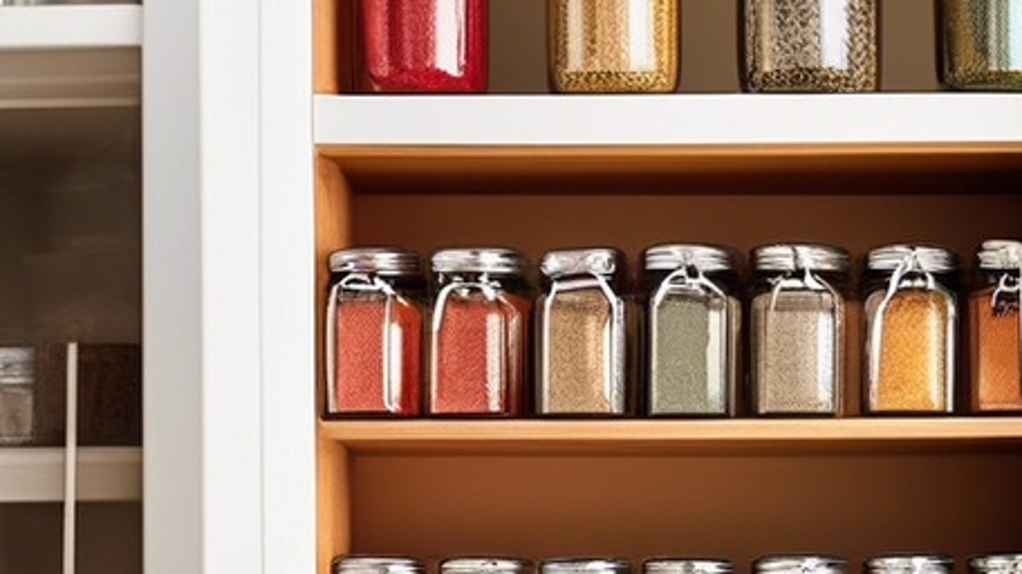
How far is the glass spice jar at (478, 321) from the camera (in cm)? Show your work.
Endpoints: (478, 246), (478, 417)
True span ≈ 12.2 cm
Span in pixels = 417 − 246 = 171 px
Focal length ≈ 1880 px
Depth = focal length × true span / span in pixels = 1880 × 12.2 / 171 = 134.1 cm
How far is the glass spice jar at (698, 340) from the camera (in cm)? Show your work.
Endpoints: (692, 243), (692, 417)
True span ≈ 12.4 cm
Span in pixels = 417 − 243 = 174 px
Depth = focal length × true span / span in pixels = 1880 × 12.4 / 174 = 134.0 cm
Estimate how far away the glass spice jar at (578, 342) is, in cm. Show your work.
Endpoints: (584, 247), (583, 417)
True span ≈ 12.1 cm
Span in pixels = √((584 − 583)² + (417 − 247)²) = 170 px
Depth = focal length × true span / span in pixels = 1880 × 12.1 / 170 = 133.8 cm
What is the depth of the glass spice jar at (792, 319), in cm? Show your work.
Endpoints: (799, 241), (795, 417)
True span ≈ 12.5 cm
Span in pixels = √((799 − 795)² + (417 − 241)²) = 176 px
Depth = focal length × true span / span in pixels = 1880 × 12.5 / 176 = 133.5 cm
